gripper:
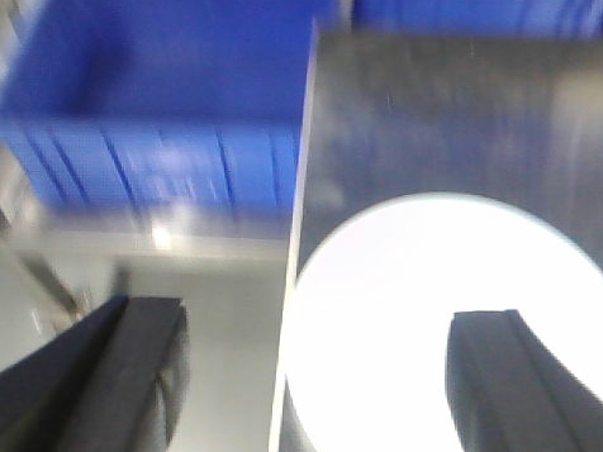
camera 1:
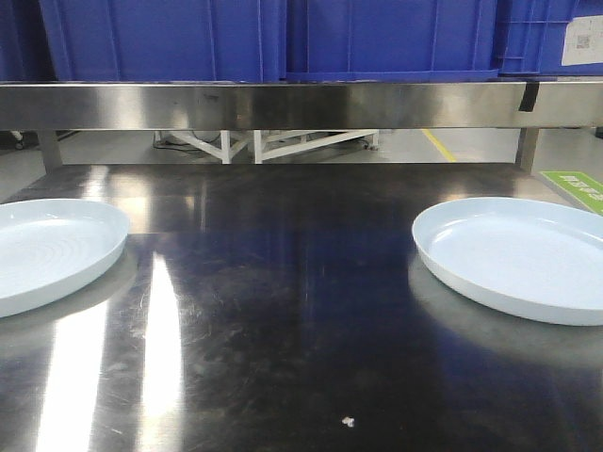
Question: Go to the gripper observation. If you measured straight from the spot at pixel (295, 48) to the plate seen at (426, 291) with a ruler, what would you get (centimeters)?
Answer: Going straight from the spot at pixel (295, 48) to the plate seen at (426, 291) covers 72.3 centimetres.

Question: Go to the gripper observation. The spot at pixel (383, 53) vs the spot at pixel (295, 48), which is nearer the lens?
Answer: Between the spot at pixel (383, 53) and the spot at pixel (295, 48), the one that comes first in depth is the spot at pixel (383, 53).

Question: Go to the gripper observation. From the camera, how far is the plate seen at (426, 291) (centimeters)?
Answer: The z-distance from the camera to the plate seen at (426, 291) is 37.2 centimetres.

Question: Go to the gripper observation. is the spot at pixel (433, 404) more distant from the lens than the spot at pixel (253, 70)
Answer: no

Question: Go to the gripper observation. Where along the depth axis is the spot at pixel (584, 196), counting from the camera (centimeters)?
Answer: The depth at the spot at pixel (584, 196) is 40.3 centimetres.

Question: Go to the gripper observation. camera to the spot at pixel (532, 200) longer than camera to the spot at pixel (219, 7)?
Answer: no

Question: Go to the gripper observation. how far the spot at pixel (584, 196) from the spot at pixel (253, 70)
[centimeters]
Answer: The spot at pixel (584, 196) and the spot at pixel (253, 70) sit about 70.0 centimetres from each other.

